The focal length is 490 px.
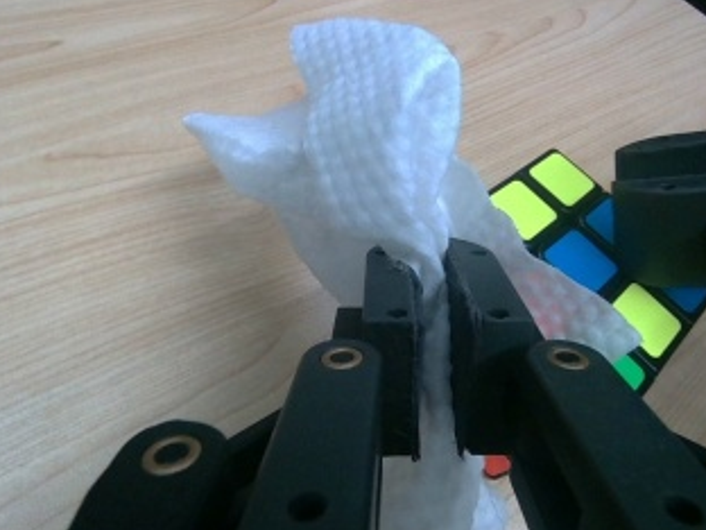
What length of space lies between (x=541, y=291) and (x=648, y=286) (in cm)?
3.9

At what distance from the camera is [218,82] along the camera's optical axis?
20.5cm

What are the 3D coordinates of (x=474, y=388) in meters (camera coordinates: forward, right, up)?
(0.070, 0.018, -0.018)

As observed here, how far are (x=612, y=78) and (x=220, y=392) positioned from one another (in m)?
0.262

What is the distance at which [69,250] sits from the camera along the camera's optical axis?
15.4 cm

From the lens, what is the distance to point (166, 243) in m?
0.161

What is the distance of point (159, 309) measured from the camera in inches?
5.84

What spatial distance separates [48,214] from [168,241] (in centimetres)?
3.7

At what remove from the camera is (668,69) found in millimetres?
284

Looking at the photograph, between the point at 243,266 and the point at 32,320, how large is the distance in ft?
0.194

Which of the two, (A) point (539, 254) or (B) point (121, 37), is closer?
(A) point (539, 254)

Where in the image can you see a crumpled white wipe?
(376,118)

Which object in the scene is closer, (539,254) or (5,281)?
(539,254)

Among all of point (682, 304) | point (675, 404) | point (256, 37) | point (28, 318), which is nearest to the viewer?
point (682, 304)

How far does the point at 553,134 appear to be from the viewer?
0.228 m

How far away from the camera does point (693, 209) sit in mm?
95

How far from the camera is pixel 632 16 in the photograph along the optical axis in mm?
310

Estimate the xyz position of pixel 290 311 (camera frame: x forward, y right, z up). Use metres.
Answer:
(0.155, -0.019, -0.015)
